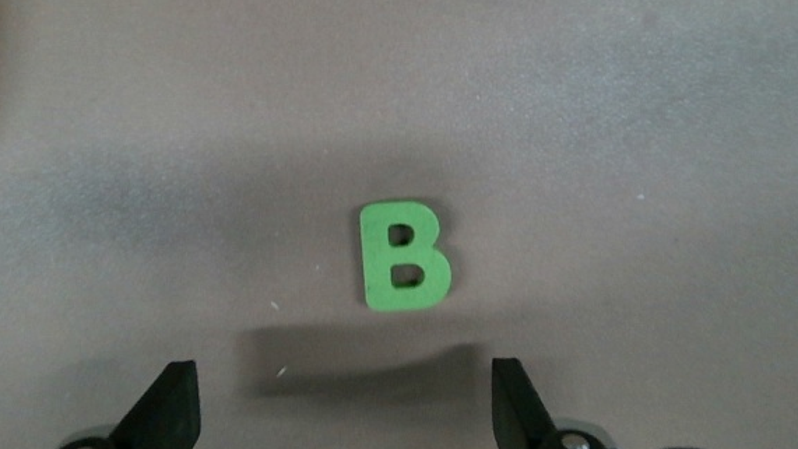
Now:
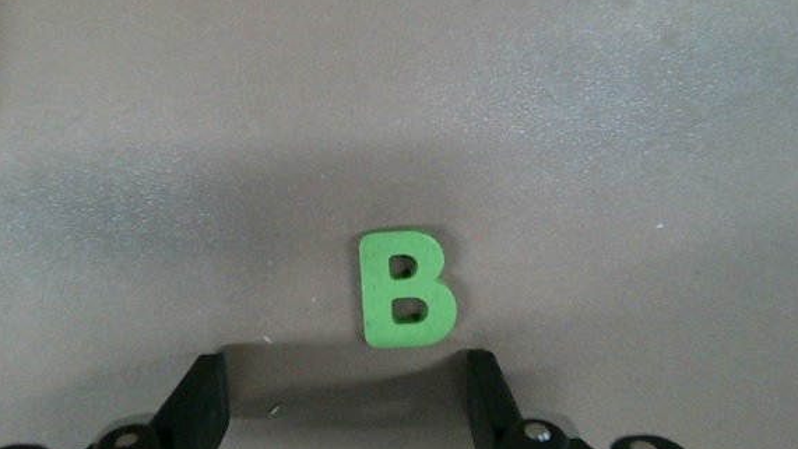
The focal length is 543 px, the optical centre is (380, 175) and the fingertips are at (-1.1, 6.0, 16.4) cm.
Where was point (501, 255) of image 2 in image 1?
[493, 225]
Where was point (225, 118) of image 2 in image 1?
[234, 98]
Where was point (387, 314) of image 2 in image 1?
[387, 279]
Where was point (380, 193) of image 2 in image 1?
[379, 168]
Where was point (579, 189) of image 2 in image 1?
[565, 163]
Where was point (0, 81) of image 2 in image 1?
[22, 65]
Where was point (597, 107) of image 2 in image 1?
[582, 85]
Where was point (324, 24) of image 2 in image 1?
[326, 9]
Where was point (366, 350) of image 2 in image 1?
[367, 313]
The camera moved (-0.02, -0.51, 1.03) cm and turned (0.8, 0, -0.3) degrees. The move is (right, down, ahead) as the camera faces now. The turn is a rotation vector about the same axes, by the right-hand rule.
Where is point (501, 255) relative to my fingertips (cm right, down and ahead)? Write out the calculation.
In image 1: (493, 225)
Lens distortion: small
Corrected for the turn = (493, 225) rotated by (-0.8, 0, 0.3) degrees = (493, 233)
Parallax in y = 233 - 255 = -22 px
Pixels from centre = 233 - 175 = 58 px
Depth = (focal length * move down - pixels from centre * move ahead) / parallax = (543 * (-0.51) - 58 * 1.03) / (-22) = (-276.93 - 59.74) / (-22) = -336.67 / (-22) = 15.3 cm
Right of the camera = (x - centre x) * depth / focal length = (501 - 380) * 15.3 / 543 = 3.4 cm
Down from the camera = (y - centre y) * depth / focal length = (255 - 175) * 15.3 / 543 = 2.3 cm
From the fingertips = (right, down, depth) - fingertips = (3.4, 2.3, 15.3) - (-1.1, 6.0, 16.4) = (4.5, -3.7, -1.1) cm
Is that point where the fingertips would close? no
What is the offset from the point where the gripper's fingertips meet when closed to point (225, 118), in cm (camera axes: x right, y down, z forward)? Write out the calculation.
In image 1: (234, 98)
Lens distortion: small
Corrected for the turn = (234, 98) rotated by (-0.8, 0, 0.3) degrees = (235, 105)
Parallax in y = 105 - 118 = -13 px
Pixels from centre = 105 - 175 = -70 px
Depth = (focal length * move down - pixels from centre * move ahead) / parallax = (543 * (-0.51) - (-70) * 1.03) / (-13) = (-276.93 - (-72.1)) / (-13) = -204.83 / (-13) = 15.8 cm
Right of the camera = (x - centre x) * depth / focal length = (225 - 380) * 15.8 / 543 = -4.5 cm
Down from the camera = (y - centre y) * depth / focal length = (118 - 175) * 15.8 / 543 = -1.7 cm
From the fingertips = (right, down, depth) - fingertips = (-4.5, -1.7, 15.8) - (-1.1, 6.0, 16.4) = (-3.4, -7.7, -0.6) cm
Is that point where the fingertips would close? no
